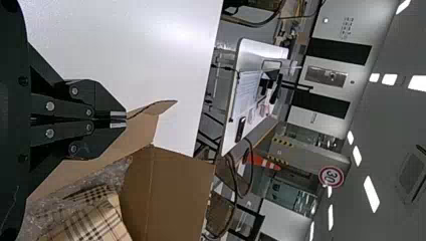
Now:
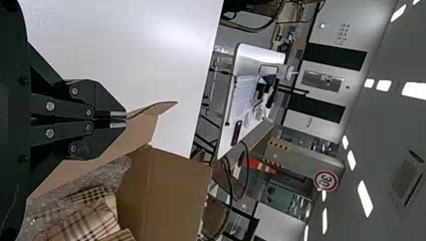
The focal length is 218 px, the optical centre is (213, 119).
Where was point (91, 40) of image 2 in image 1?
[90, 33]
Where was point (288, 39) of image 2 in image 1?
[291, 34]
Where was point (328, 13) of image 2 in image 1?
[331, 7]
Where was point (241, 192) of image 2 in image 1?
[246, 189]
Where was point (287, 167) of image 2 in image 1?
[292, 163]
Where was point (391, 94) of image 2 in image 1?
[397, 89]
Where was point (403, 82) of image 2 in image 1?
[409, 76]
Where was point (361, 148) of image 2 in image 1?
[366, 144]
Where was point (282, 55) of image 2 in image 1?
[285, 50]
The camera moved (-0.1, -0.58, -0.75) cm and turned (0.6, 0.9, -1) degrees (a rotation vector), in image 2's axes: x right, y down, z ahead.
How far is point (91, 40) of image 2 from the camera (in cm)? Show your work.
In image 1: (90, 33)
Lens distortion: small
Without the rotation = (90, 33) rotated by (-0.6, -0.9, 1) degrees = (87, 33)
Shift in y = 33 - 40 = -7 px, too small to triangulate
Depth ≈ 25.8 cm
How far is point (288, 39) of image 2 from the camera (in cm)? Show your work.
In image 1: (291, 34)
Lens distortion: small
Without the rotation = (291, 34) rotated by (-0.6, -0.9, 1) degrees = (288, 38)
Shift in y = 38 - 39 = -1 px, too small to triangulate
Depth ≈ 479.8 cm
